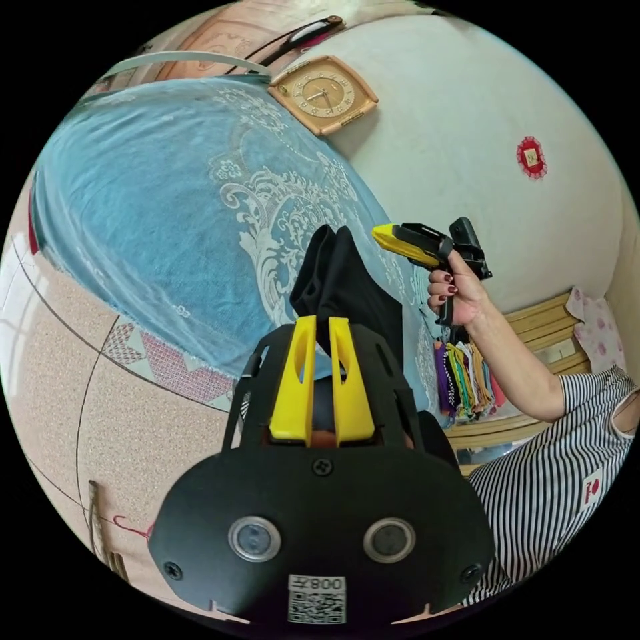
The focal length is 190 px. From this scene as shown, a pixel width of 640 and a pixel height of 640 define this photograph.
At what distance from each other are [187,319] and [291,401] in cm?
23.2

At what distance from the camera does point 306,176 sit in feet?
1.489

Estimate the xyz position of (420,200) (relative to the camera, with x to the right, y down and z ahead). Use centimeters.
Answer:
(64.7, -84.2, 97.9)

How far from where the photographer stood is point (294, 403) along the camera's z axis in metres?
0.071

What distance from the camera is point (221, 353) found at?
0.883 ft

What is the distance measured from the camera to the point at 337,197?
583mm

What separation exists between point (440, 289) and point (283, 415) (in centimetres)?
26.8

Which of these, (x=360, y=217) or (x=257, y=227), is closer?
(x=257, y=227)

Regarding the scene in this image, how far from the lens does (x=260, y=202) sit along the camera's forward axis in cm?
29.1

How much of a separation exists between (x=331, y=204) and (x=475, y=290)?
49.5 centimetres

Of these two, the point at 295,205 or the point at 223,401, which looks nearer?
the point at 295,205

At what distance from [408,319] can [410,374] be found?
273 millimetres

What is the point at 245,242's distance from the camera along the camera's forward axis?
0.250 meters

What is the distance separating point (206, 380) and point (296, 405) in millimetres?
821

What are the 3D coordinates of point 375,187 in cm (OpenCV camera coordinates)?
(34.0, -90.5, 98.6)

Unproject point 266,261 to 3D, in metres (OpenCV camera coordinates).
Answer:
(-0.089, -0.103, 0.274)

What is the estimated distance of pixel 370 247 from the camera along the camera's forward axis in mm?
678

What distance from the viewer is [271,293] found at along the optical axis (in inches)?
10.56

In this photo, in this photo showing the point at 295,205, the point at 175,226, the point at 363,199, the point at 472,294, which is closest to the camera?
the point at 175,226

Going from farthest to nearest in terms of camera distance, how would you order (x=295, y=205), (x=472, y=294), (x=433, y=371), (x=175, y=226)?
(x=433, y=371)
(x=295, y=205)
(x=472, y=294)
(x=175, y=226)

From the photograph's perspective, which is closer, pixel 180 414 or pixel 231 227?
pixel 231 227

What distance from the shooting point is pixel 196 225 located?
19.1 cm

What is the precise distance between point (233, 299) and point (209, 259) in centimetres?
6.2
